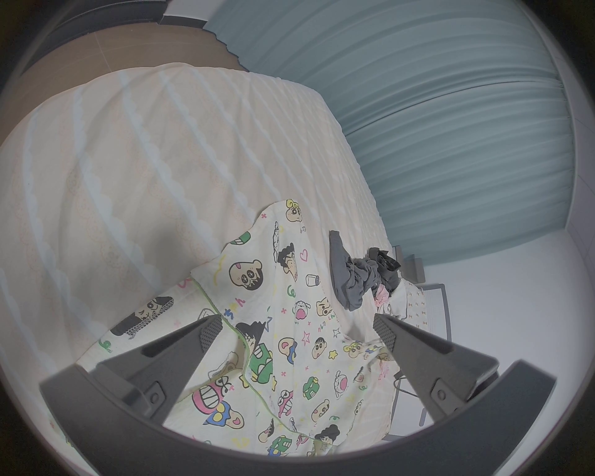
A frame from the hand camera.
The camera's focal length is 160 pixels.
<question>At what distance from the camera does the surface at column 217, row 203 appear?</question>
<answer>19.5 cm</answer>
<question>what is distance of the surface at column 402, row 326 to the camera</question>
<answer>6.6 cm</answer>
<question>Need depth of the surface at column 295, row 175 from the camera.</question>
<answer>34.8 cm</answer>
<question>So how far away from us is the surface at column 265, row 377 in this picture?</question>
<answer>15.9 cm</answer>
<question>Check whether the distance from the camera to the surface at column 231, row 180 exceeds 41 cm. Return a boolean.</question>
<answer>False</answer>
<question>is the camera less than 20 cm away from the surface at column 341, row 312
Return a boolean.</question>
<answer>False</answer>
